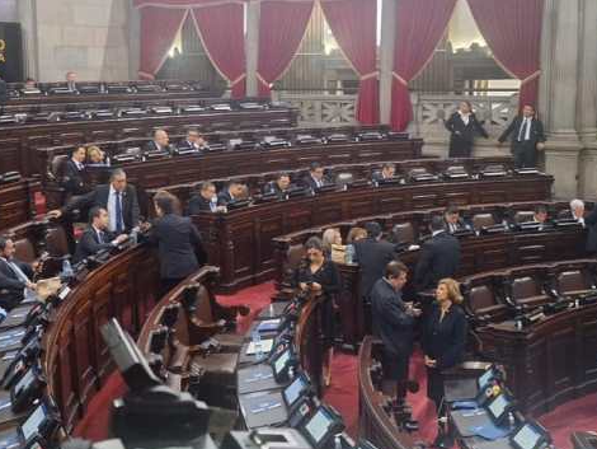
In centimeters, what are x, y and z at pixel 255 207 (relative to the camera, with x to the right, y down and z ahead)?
(-54, -22, 1018)

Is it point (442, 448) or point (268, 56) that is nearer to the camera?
point (442, 448)

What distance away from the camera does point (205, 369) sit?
6.02 m

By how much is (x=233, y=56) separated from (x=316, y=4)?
7.51 ft

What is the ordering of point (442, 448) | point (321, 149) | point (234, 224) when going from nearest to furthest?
point (442, 448) → point (234, 224) → point (321, 149)

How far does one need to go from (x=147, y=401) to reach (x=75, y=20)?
1747 cm

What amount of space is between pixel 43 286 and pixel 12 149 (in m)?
4.78

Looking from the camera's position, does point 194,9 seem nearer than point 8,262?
No

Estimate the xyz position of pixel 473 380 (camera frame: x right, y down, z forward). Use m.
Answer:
(1.39, 1.24, 6.90)

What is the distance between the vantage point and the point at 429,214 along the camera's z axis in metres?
10.7

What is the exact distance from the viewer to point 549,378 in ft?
27.9

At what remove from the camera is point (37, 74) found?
1671 cm

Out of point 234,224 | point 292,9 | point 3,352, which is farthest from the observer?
point 292,9

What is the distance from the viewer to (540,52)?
15610 mm

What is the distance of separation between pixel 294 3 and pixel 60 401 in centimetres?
1293

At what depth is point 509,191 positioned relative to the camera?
1322 centimetres

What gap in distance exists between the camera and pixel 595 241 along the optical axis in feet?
34.7

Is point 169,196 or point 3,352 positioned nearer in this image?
point 3,352

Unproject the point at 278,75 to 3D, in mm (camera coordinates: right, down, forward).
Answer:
(-448, -3311, 17938)

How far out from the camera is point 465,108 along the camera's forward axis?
1561cm

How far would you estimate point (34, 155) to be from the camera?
11.4m

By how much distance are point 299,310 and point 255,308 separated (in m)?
2.13

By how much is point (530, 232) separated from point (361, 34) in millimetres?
7662
